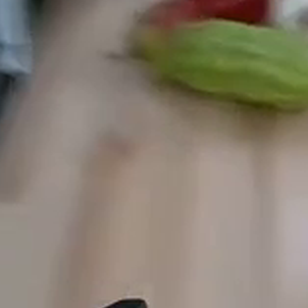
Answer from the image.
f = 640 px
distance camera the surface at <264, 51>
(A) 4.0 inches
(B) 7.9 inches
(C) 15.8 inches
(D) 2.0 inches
C

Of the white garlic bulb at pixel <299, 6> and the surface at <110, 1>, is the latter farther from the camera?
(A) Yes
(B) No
A

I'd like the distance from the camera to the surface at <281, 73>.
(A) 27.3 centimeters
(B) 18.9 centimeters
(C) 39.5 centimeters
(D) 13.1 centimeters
C

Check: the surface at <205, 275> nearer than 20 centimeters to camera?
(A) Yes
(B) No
B

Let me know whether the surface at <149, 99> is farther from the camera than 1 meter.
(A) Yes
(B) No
B

